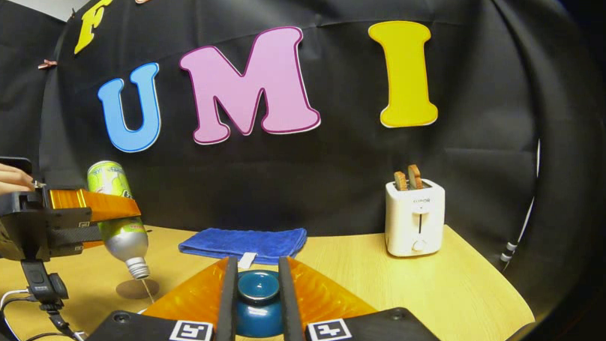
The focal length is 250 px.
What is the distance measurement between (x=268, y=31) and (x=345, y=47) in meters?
0.23

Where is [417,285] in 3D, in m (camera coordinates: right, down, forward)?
(0.230, 0.248, 0.372)

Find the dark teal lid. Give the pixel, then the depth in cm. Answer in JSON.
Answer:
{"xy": [257, 295], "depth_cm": 10.3}

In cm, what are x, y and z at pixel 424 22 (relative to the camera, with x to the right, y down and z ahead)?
(35.8, -43.4, 47.0)

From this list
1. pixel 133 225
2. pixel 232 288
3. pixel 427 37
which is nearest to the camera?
pixel 232 288

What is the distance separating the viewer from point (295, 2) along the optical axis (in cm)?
54.4

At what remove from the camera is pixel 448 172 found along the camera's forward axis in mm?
583

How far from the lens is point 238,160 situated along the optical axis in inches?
27.53

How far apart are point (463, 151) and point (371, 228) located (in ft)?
1.22

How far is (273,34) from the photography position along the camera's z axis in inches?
22.71

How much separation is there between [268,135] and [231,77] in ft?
0.74

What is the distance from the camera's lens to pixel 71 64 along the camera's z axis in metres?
0.71

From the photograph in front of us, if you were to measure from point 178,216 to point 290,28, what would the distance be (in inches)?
32.30

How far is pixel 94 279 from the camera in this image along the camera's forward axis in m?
0.37

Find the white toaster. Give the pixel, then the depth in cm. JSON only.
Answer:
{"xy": [414, 217], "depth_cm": 46.3}

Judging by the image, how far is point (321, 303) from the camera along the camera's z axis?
92 mm

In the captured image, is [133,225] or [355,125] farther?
[355,125]

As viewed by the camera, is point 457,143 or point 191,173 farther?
point 191,173

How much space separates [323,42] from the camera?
0.56 meters
